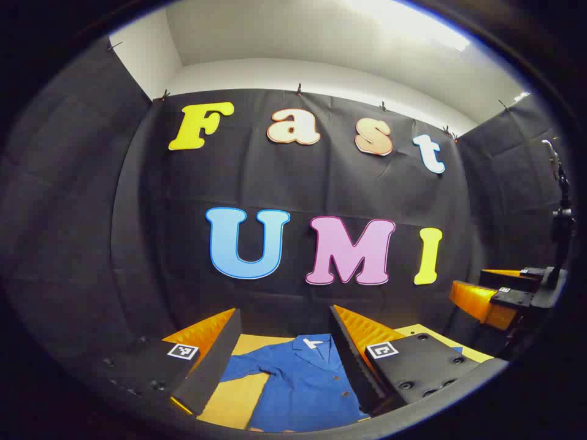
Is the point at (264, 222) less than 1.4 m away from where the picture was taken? Yes
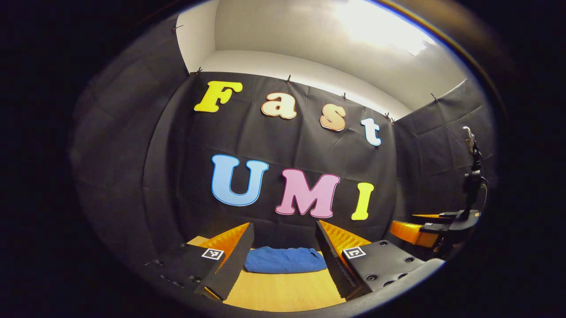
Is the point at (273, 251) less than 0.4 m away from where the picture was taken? No
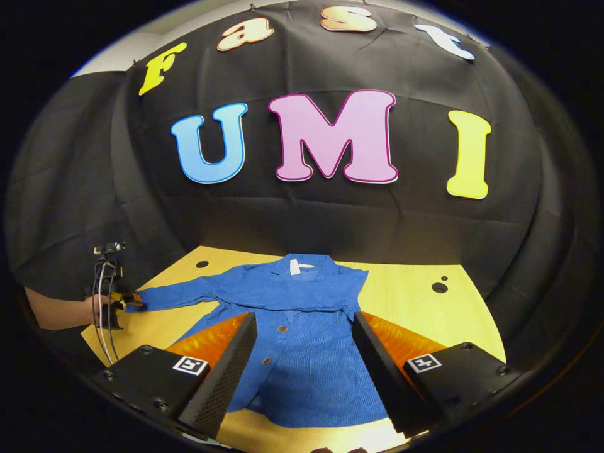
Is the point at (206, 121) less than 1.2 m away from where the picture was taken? Yes
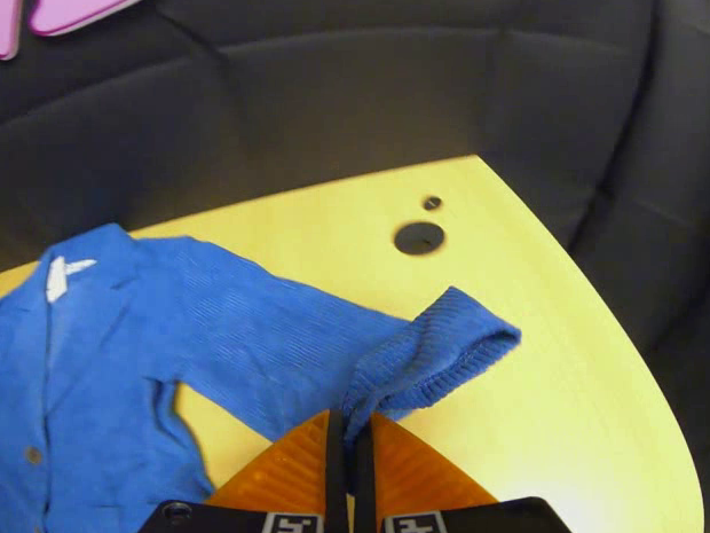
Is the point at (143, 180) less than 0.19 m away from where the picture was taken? No
